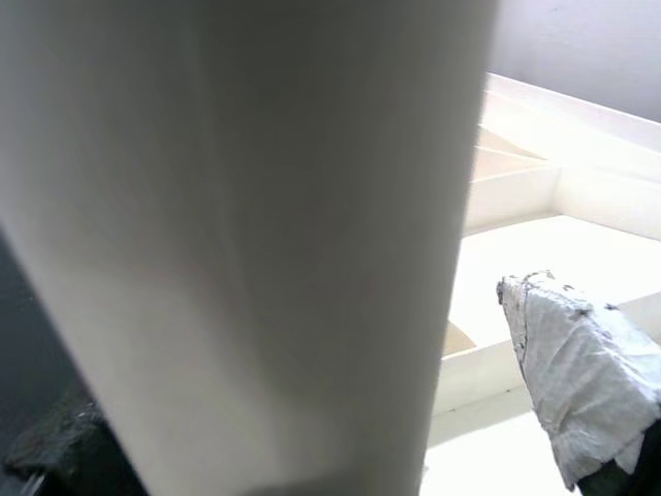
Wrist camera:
distance from point (292, 200) to point (81, 96) (mm)? Leave out the unit. 42
Point (406, 149) or point (311, 427), which one's closer? point (406, 149)
Say whether point (624, 344) is located less than 200 millimeters from the camera that shot this. Answer yes or no. Yes
Give me the direct distance from point (624, 344) to point (311, 427). (in mm) Leave out the unit. 57
Distance, point (293, 379) to point (406, 149) (mm)? Leave out the unit. 45
How far does point (292, 200) lie from the point of view of this shot (mm)? Leave out the unit. 62
